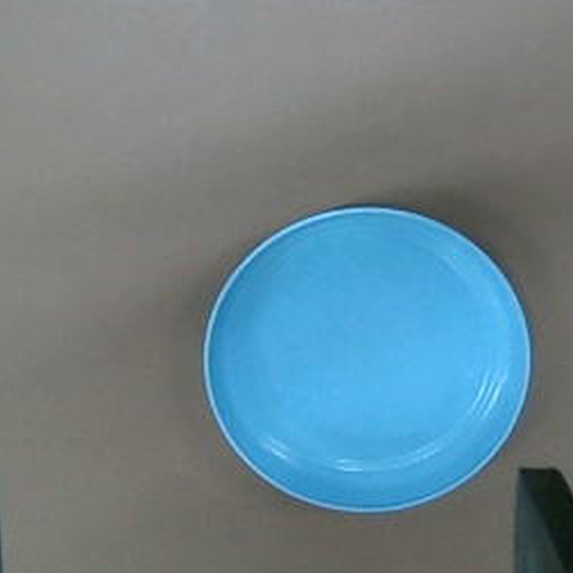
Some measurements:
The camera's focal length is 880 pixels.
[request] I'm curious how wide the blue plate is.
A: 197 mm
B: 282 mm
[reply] A
